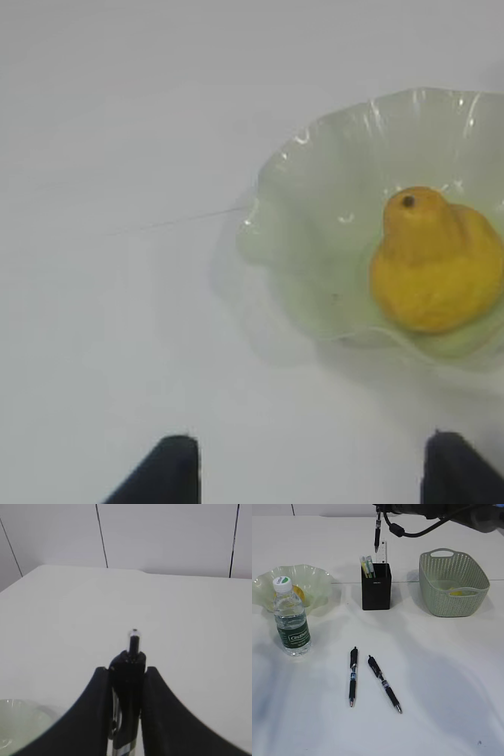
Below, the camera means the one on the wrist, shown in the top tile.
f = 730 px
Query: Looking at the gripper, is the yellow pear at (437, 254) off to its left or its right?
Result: right
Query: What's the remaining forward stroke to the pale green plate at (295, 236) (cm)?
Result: 33.1 centimetres
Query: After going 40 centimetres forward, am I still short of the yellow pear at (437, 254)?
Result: no
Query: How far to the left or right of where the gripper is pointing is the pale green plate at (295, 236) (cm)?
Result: left 0.5 centimetres
